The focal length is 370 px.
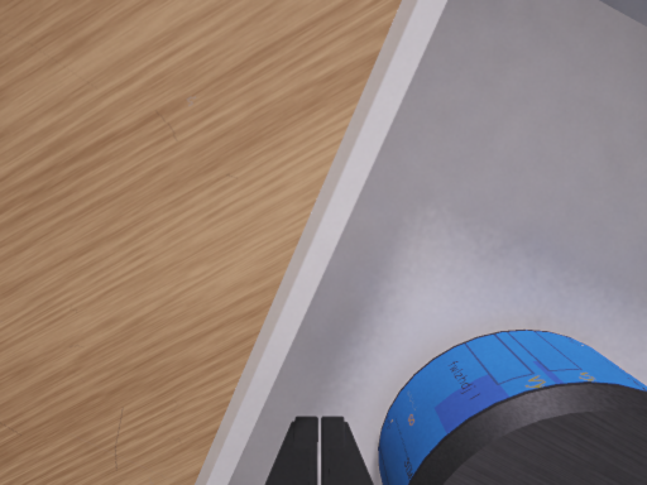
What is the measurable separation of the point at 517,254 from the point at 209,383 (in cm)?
10.5

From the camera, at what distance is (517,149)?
0.334 ft

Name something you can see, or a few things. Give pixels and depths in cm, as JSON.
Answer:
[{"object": "can", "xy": [517, 417], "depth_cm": 8.3}]

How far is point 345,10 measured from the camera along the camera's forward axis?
3.74 inches

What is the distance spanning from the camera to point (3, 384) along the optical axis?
0.118 m

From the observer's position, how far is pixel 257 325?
116 millimetres

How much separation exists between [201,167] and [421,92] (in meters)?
0.064

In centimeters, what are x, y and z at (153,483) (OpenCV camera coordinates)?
(-6.0, 8.5, 12.9)

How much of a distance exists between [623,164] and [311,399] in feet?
0.383

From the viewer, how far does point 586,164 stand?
10.4 centimetres

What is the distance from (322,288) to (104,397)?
8.2 centimetres

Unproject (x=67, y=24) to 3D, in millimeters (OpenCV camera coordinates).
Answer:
(-66, -56, 94)

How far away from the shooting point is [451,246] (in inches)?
4.26

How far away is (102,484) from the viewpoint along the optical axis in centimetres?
12.9

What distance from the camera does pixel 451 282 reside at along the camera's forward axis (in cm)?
11.1
